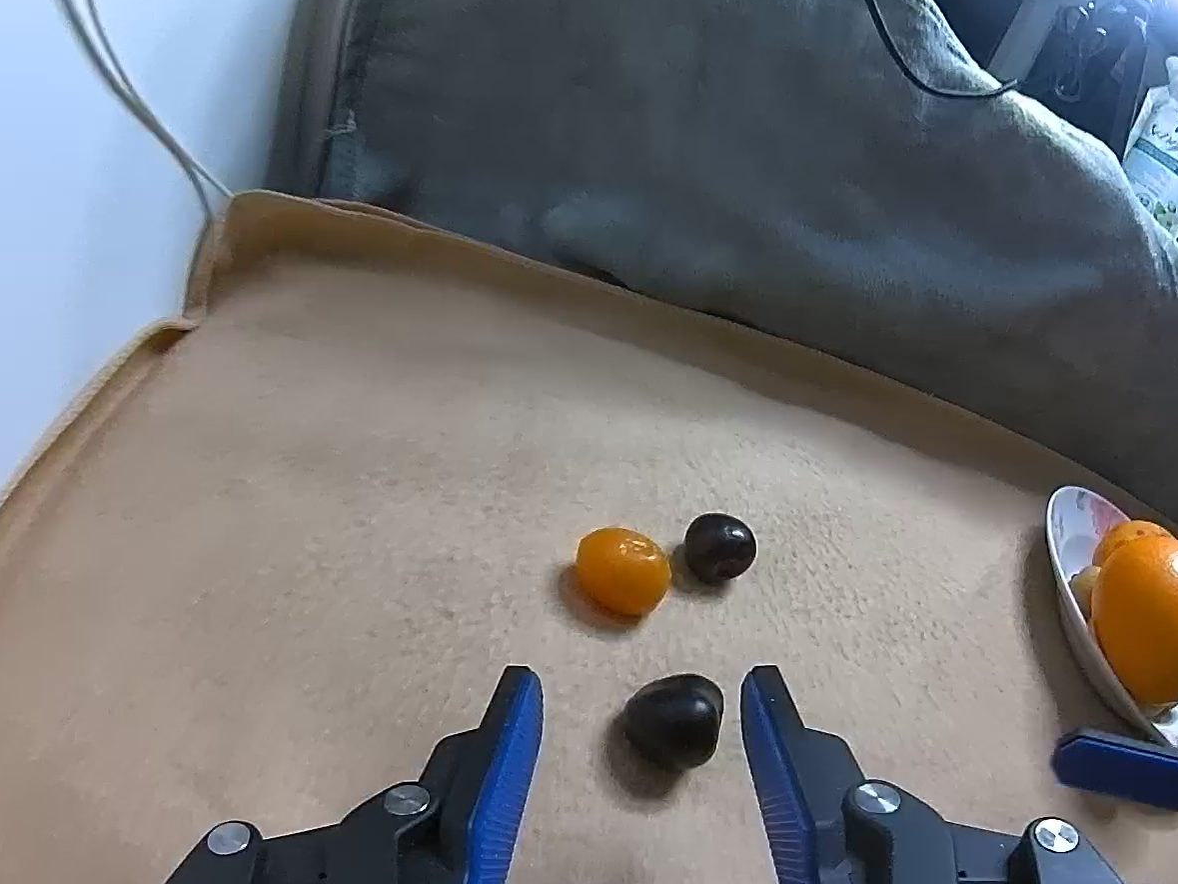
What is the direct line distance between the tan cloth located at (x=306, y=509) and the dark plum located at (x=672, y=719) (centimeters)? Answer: 12.1 centimeters.
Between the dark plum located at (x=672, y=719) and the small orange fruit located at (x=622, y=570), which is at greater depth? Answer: The small orange fruit.
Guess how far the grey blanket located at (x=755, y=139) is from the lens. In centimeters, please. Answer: 22.0 centimeters.
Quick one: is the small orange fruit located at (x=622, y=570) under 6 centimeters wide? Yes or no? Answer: Yes.
